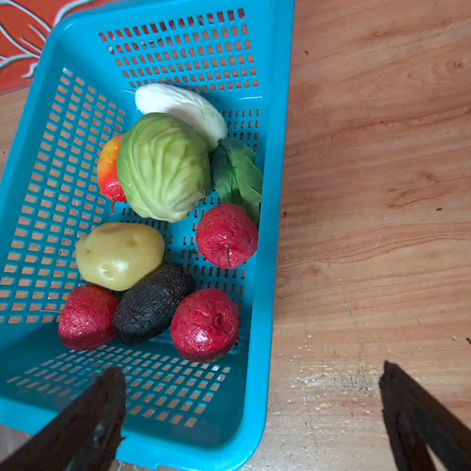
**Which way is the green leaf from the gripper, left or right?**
The green leaf? left.

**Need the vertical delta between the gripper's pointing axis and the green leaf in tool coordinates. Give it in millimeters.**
Looks like 10 millimeters up.

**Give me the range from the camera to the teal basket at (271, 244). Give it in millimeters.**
Somewhere near 173 millimeters.

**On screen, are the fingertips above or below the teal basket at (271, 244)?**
The fingertips appear below the teal basket at (271, 244) in the image.

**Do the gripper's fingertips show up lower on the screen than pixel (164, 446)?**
No.

